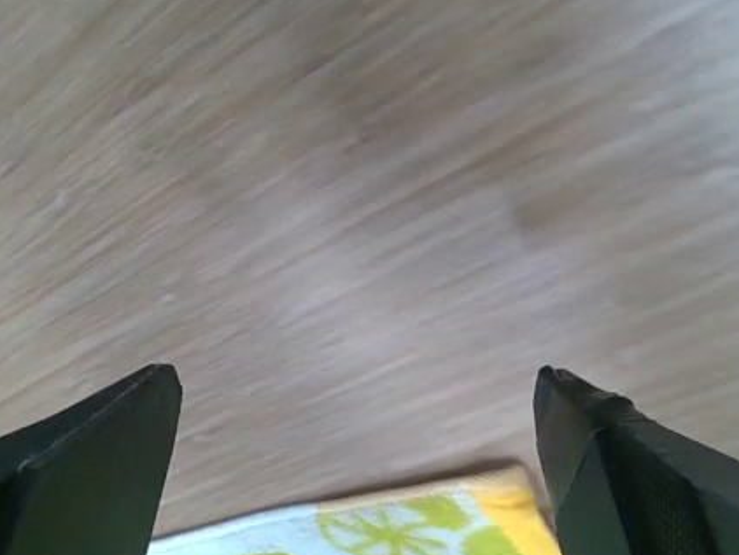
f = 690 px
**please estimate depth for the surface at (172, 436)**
0.147 m

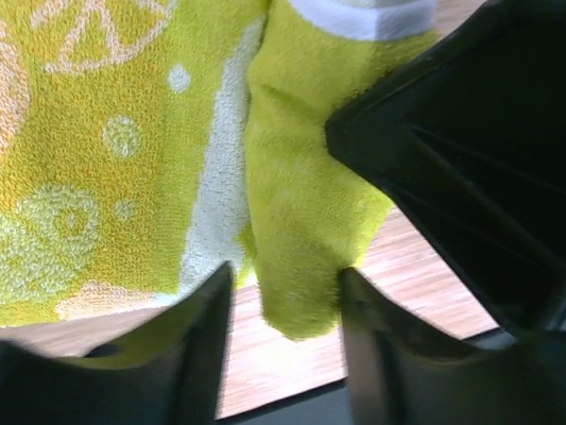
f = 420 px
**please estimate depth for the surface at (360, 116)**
0.107 m

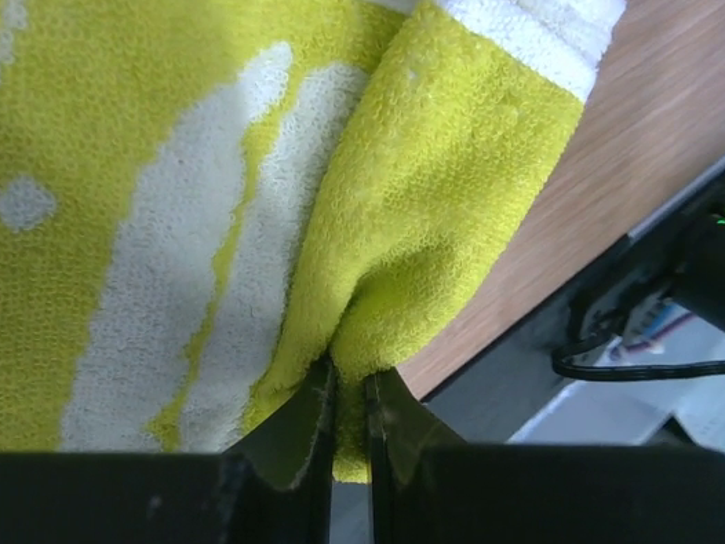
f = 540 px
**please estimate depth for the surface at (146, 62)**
0.080 m

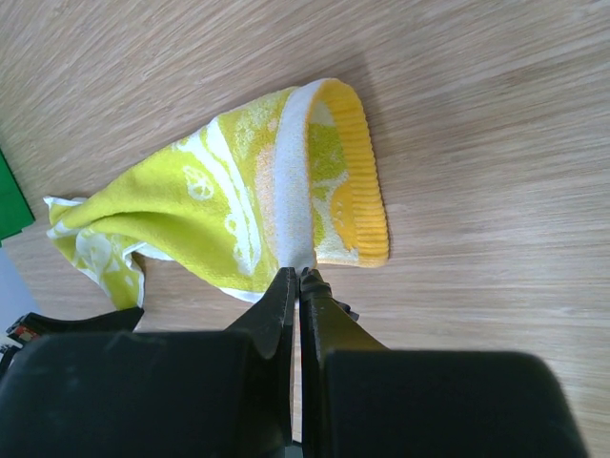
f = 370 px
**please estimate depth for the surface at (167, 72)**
0.270 m

